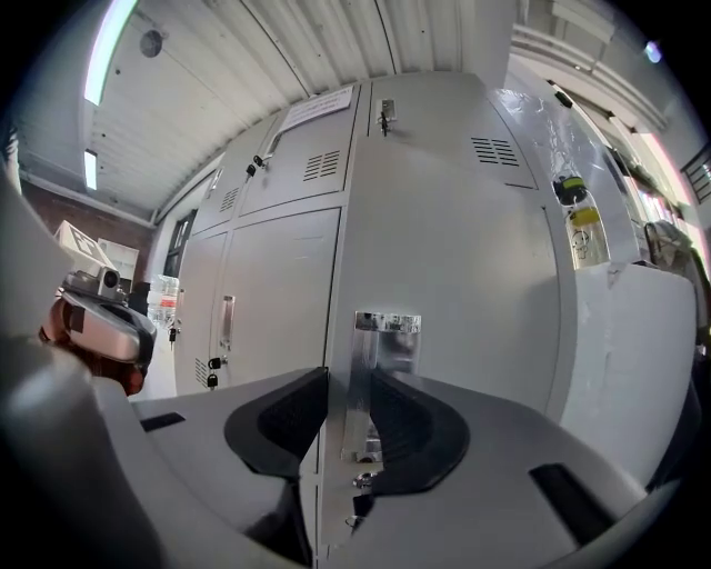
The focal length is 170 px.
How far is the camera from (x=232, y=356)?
0.264m

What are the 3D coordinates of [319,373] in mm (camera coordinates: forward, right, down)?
(94, -21, 54)

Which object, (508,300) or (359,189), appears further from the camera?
(359,189)

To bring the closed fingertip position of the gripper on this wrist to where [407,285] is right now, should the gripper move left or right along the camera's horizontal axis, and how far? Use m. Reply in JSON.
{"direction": "right", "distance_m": 0.067}

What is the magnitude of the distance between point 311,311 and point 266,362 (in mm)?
120

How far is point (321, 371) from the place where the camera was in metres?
0.097

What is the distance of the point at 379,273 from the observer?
0.618 feet

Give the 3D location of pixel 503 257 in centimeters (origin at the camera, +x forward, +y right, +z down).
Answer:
(15.4, 17.2, -3.2)

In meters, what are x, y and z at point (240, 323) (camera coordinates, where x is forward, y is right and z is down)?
(0.266, -0.204, 0.070)

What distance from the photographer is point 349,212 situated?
22.6cm

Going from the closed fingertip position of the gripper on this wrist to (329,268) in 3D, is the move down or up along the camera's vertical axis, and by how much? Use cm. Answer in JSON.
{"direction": "up", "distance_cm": 7.6}

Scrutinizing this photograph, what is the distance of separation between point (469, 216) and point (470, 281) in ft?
0.270

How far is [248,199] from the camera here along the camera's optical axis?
12.80 inches

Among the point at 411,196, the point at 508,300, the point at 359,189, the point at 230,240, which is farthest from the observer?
the point at 230,240

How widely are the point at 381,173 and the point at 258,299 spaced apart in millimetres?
279

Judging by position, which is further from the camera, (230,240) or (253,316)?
(230,240)

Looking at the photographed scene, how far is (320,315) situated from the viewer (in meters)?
0.216

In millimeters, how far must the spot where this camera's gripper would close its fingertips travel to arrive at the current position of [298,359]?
139

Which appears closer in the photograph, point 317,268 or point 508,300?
point 508,300

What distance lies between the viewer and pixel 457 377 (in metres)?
0.150

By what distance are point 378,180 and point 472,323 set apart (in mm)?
225

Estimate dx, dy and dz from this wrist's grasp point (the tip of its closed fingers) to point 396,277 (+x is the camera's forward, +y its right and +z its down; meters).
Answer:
(0.082, 0.056, -0.062)

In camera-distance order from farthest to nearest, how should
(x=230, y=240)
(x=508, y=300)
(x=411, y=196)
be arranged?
(x=230, y=240) > (x=411, y=196) > (x=508, y=300)

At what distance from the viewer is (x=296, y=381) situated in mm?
81

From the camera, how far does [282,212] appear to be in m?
0.274

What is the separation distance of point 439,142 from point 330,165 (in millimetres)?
186

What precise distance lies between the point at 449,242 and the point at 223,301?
0.403m
